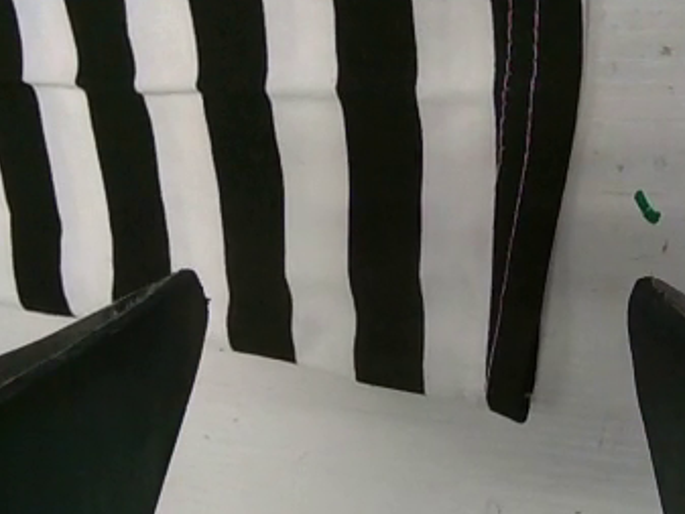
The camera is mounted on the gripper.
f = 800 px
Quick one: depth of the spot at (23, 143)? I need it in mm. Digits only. 242
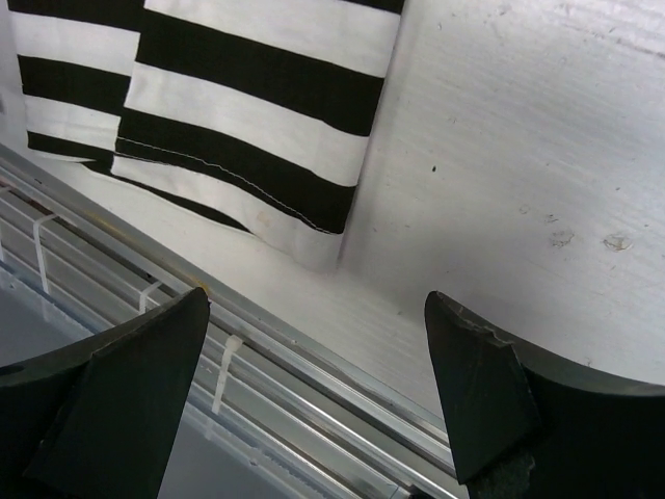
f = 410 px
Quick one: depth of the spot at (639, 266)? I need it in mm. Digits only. 126
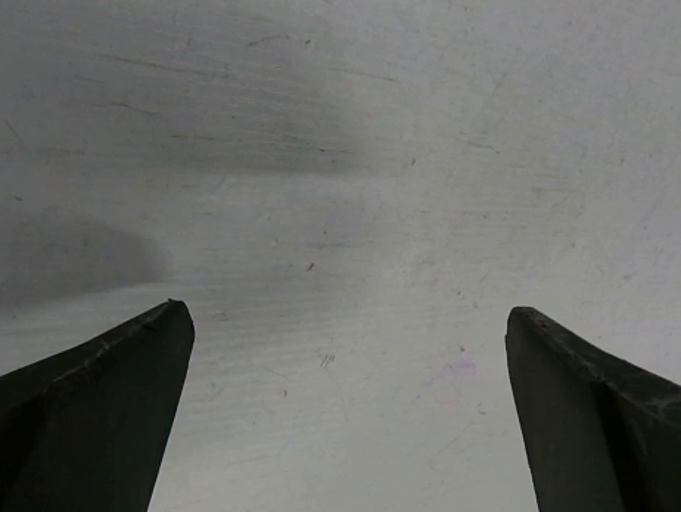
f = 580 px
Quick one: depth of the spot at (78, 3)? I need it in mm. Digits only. 119
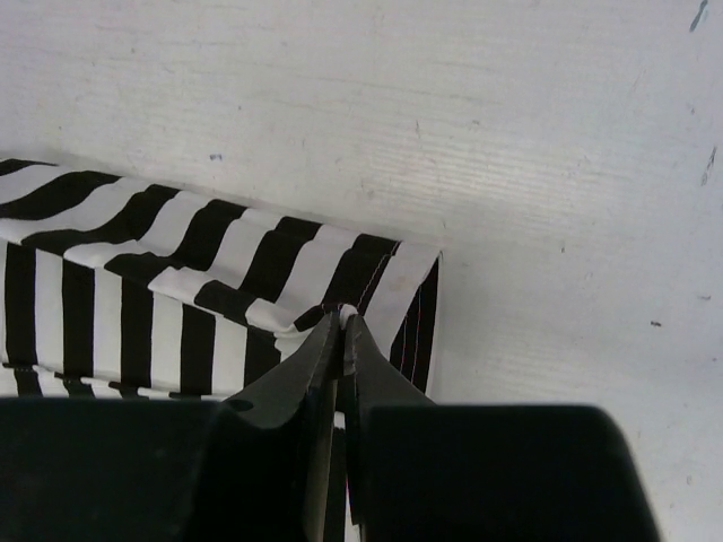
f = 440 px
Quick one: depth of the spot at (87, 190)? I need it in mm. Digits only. 234
